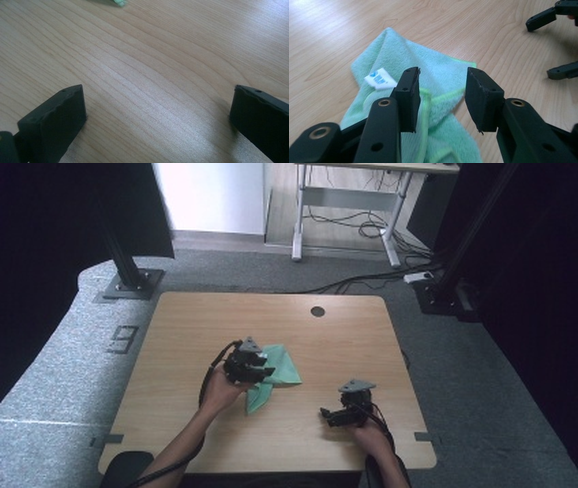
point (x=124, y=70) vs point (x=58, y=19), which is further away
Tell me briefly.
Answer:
point (x=58, y=19)
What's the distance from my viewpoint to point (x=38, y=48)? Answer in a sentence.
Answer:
It's roughly 12.2 cm from the lens.
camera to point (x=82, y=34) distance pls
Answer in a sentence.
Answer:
I'd estimate 12.8 cm.
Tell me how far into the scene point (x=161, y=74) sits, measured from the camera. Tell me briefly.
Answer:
About 11.1 cm from the camera.
